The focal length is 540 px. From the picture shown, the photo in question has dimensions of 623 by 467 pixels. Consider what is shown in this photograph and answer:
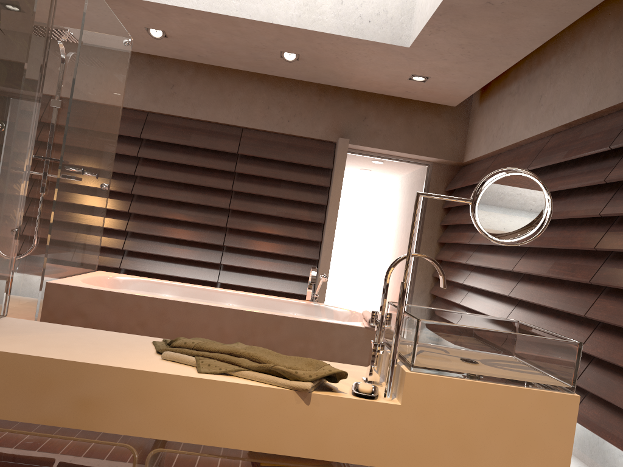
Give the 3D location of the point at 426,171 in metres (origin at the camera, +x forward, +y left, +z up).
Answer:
(5.96, -1.27, 0.69)

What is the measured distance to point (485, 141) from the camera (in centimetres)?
513

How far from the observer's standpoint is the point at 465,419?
4.16ft

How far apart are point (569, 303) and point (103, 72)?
321 cm

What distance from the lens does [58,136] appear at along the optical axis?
12.7 ft

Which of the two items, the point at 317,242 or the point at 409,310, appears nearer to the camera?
the point at 409,310

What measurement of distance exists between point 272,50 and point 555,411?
3.97 metres

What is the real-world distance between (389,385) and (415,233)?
4785 millimetres

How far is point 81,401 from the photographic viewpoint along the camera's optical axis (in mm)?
1210

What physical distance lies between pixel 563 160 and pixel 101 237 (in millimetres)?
3210

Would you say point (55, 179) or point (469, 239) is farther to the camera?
point (469, 239)

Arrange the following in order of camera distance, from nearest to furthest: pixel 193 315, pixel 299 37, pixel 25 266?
pixel 193 315 < pixel 25 266 < pixel 299 37

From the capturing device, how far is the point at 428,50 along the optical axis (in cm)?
407

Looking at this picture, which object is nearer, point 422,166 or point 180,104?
point 180,104

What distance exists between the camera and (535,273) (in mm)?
3620

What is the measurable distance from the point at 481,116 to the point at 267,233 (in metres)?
2.45

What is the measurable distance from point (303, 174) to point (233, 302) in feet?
6.82

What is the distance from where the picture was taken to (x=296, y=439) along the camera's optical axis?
4.08 feet

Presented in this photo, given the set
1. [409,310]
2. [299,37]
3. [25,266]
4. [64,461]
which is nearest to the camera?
[64,461]

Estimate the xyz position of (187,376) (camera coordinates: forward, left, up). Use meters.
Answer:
(1.23, 0.28, -0.32)

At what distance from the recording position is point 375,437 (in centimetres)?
125

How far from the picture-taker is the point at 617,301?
9.25 feet

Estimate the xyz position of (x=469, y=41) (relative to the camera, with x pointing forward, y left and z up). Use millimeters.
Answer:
(3781, -1106, 1349)
